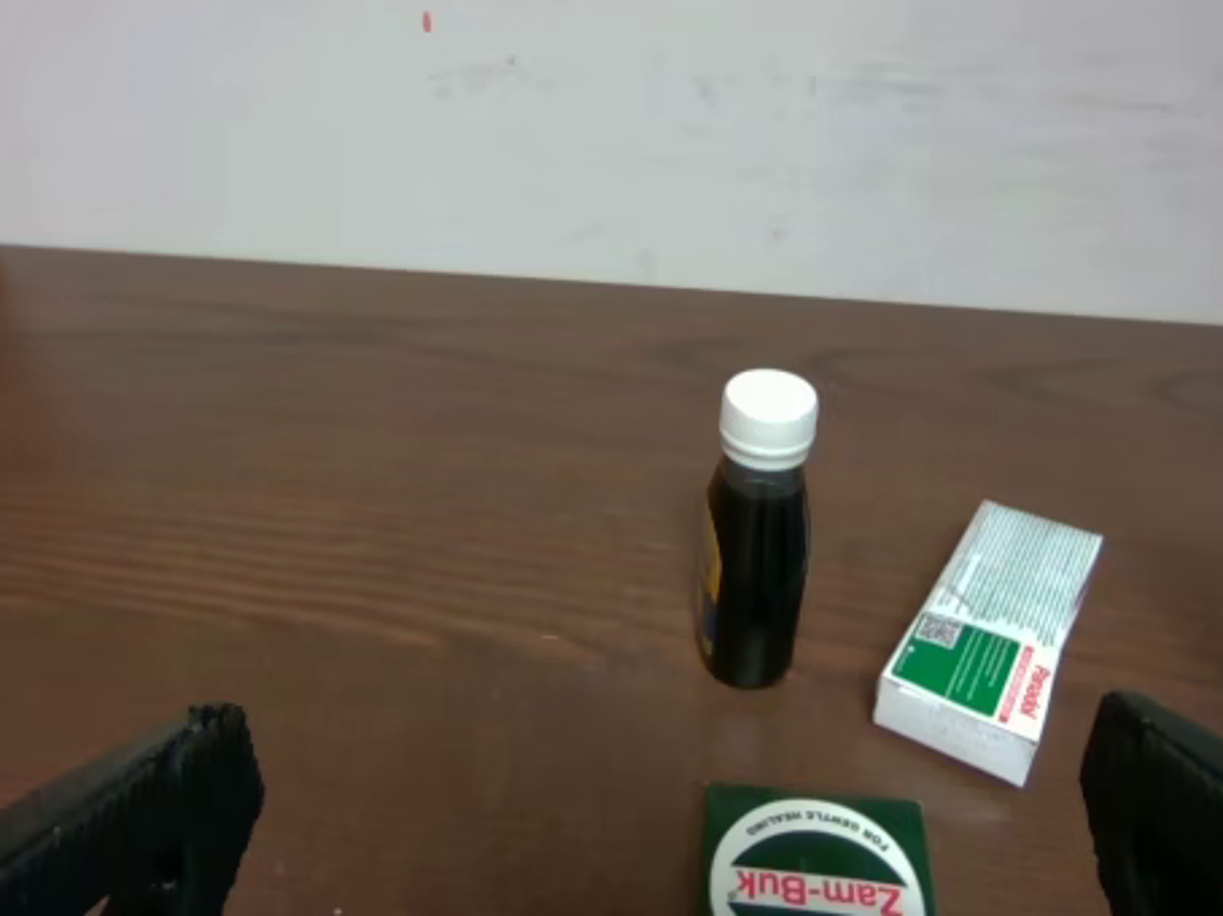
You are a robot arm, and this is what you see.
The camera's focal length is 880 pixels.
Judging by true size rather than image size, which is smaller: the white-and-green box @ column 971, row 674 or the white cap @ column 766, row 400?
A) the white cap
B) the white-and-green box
A

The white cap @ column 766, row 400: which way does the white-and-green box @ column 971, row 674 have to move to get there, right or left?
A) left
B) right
A

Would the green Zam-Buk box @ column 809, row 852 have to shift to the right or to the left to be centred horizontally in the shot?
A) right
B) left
B

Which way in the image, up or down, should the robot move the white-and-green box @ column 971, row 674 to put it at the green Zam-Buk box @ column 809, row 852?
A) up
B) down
B

